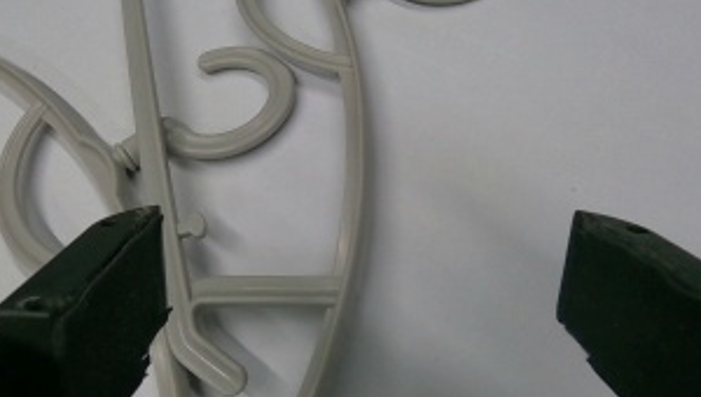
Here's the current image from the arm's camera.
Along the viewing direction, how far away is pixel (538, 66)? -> Roughly 8.6 inches.
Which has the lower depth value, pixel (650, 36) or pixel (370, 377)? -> Pixel (370, 377).
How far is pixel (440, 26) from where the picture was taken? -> Roughly 9.3 inches.
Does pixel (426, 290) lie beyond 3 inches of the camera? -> Yes.
